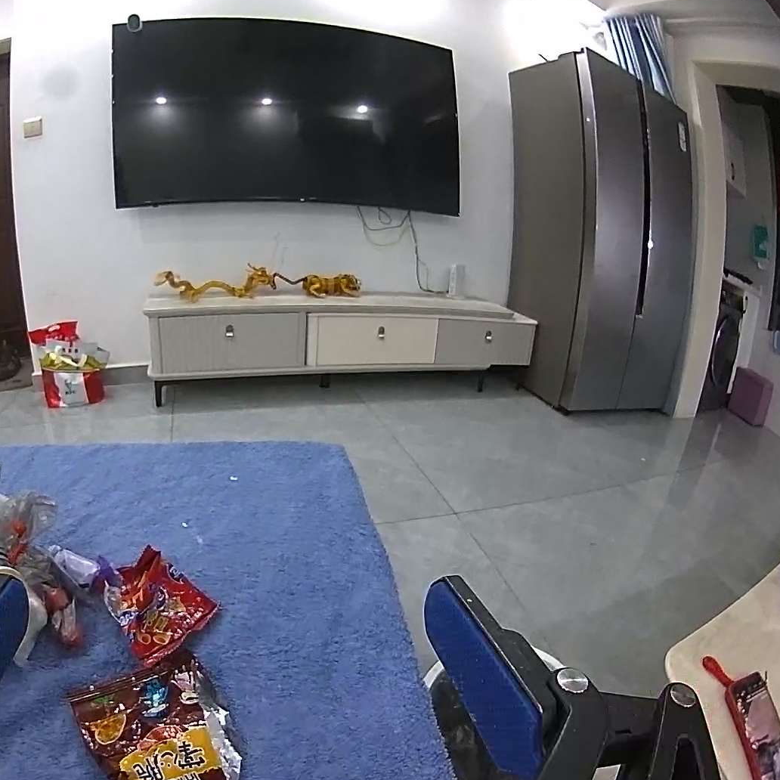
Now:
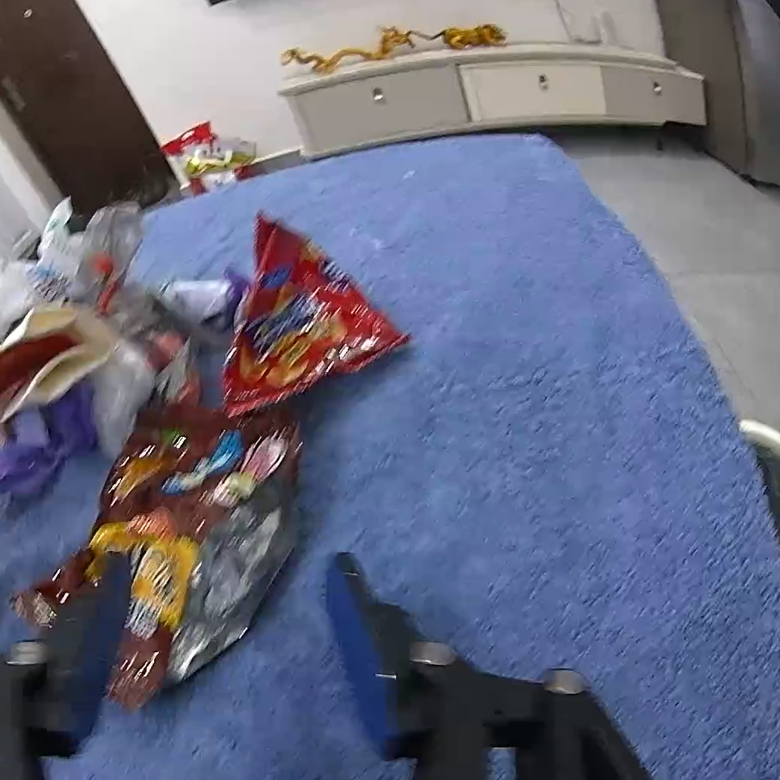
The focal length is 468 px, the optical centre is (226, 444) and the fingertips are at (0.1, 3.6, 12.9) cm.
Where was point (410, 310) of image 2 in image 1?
[215, 598]
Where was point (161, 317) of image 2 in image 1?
[54, 577]
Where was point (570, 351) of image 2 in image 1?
[311, 632]
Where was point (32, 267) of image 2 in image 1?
out of view
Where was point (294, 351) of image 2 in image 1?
[159, 623]
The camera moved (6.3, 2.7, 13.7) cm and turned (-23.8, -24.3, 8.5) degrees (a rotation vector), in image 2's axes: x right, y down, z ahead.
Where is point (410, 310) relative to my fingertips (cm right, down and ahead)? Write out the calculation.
In image 1: (215, 598)
Lens distortion: too large to triangulate
Depth ≈ 20.8 cm
Right of the camera ≈ 9.0 cm
Down from the camera ≈ -6.5 cm
Offset = (right, down, depth) − fingertips = (9.0, -6.5, 20.8) − (0.1, 3.6, 12.9) = (8.9, -10.1, 7.9) cm
Between the fingers? no
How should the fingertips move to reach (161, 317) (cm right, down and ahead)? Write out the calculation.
In image 1: (54, 577)
Lens distortion: too large to triangulate
Depth ≈ 25.6 cm
Right of the camera ≈ -3.7 cm
Down from the camera ≈ -7.2 cm
Offset = (right, down, depth) − fingertips = (-3.7, -7.2, 25.6) − (0.1, 3.6, 12.9) = (-3.8, -10.8, 12.7) cm
Between the fingers? no
